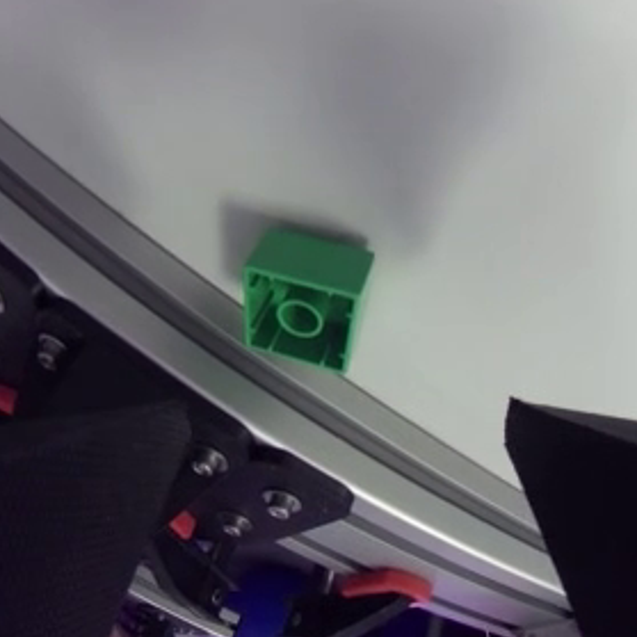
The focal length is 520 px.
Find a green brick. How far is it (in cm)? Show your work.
Location: (309, 300)
Endpoints: (284, 354), (317, 230)
Span in pixels = √((317 − 284)² + (354 − 230)²) = 128 px
Physical span ≈ 3.7 cm
Depth = focal length × physical span / span in pixels = 520 × 3.7 / 128 = 15.0 cm
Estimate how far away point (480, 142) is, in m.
0.120
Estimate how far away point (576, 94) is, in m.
0.106
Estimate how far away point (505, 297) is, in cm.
14.6
